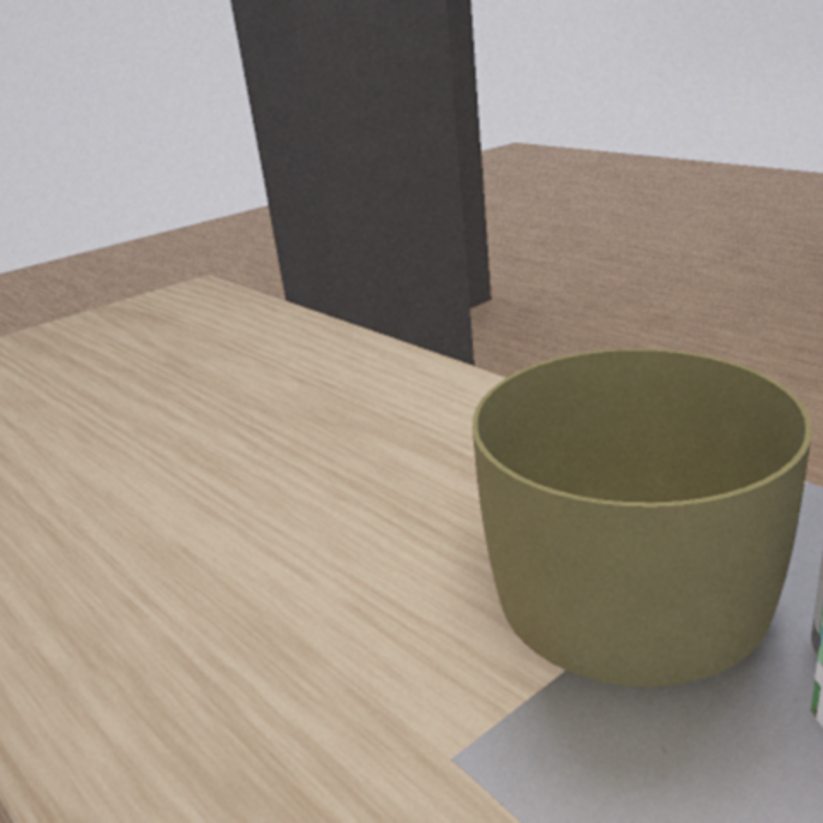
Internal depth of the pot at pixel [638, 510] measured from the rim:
11.8 centimetres
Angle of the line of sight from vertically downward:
63 degrees
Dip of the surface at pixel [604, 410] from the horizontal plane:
88 degrees
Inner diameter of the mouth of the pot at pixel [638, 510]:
18.6 centimetres
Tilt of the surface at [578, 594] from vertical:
3 degrees
